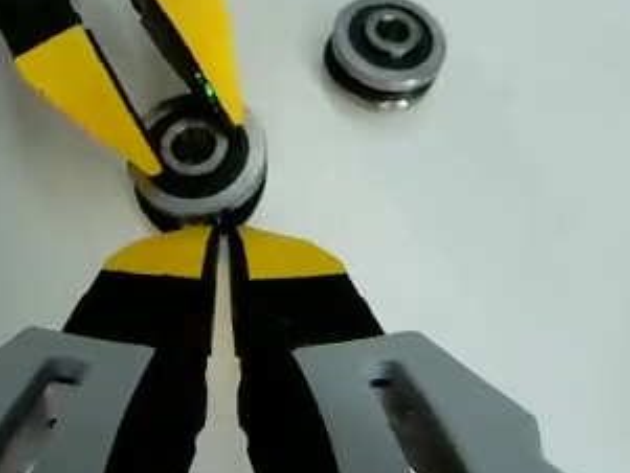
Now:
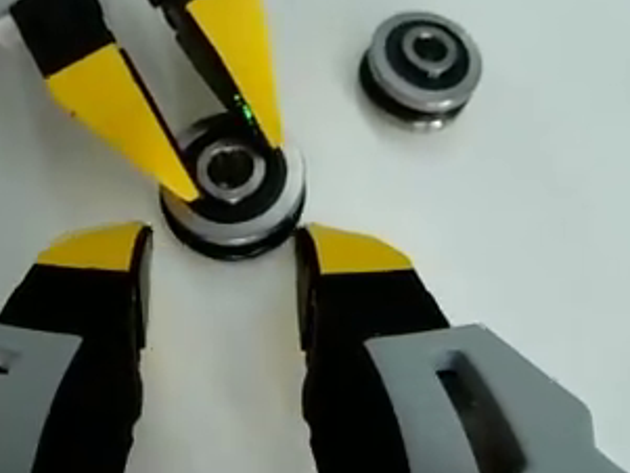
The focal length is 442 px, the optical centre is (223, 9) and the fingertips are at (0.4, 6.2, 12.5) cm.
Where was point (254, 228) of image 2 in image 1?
[216, 204]
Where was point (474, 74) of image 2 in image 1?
[438, 54]
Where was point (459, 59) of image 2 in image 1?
[422, 40]
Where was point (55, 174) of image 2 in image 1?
[28, 155]
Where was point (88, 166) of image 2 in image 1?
[57, 145]
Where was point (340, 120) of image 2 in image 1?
[304, 99]
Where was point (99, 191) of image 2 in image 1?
[68, 170]
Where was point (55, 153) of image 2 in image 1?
[27, 134]
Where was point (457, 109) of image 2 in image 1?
[423, 89]
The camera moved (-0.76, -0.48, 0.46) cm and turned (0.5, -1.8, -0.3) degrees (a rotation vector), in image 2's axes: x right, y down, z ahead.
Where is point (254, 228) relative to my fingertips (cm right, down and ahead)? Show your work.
Same point in image 1: (216, 204)
Lens distortion: too large to triangulate
Depth by eye ~ 10.7 cm
Right of the camera ~ 0.8 cm
Down from the camera ~ 5.8 cm
From the fingertips = (right, down, depth) - fingertips = (0.8, 5.8, 10.7) - (0.4, 6.2, 12.5) = (0.4, -0.4, -1.8) cm
If I closed now, would that point be between the fingertips? yes
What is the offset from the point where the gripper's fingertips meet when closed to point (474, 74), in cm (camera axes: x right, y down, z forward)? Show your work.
Same point in image 1: (438, 54)
Lens distortion: too large to triangulate
Depth by eye ~ 13.1 cm
Right of the camera ~ 8.4 cm
Down from the camera ~ 2.2 cm
From the fingertips = (right, down, depth) - fingertips = (8.4, 2.2, 13.1) - (0.4, 6.2, 12.5) = (8.0, -4.0, 0.6) cm
If I closed now, would that point be between the fingertips? no
